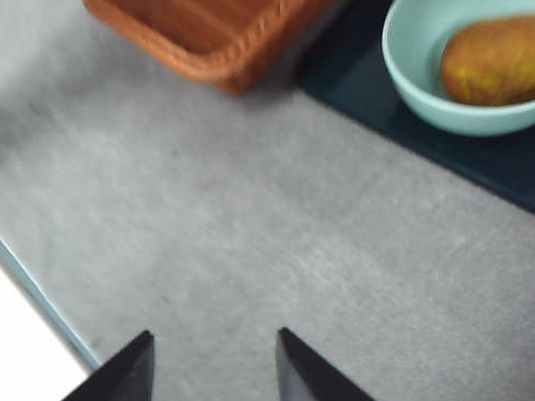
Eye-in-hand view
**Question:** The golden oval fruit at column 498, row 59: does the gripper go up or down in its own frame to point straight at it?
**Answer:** up

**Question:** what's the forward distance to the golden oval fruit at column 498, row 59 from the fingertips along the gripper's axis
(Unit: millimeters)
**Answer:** 193 mm

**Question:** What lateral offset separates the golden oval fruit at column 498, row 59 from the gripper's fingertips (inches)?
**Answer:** right: 6.5 in

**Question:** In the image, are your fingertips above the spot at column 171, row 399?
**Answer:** yes

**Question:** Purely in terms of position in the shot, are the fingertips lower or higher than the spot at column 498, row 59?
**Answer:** lower

